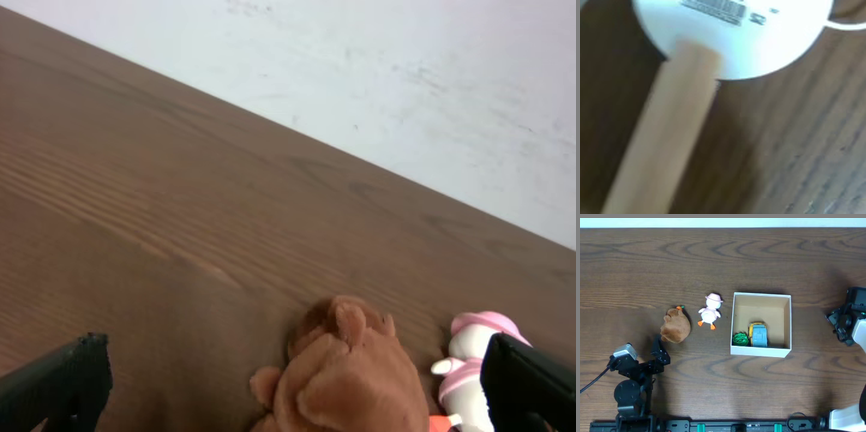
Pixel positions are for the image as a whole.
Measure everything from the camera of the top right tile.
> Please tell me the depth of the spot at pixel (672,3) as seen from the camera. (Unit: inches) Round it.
About 4 inches.
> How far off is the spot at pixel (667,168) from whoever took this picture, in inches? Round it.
About 4 inches.
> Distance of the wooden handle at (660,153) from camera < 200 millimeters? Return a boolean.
True
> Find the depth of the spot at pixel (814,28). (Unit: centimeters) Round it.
About 11 centimeters.
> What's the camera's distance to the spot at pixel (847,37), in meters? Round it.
About 0.12 meters.
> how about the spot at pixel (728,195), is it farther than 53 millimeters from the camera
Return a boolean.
True
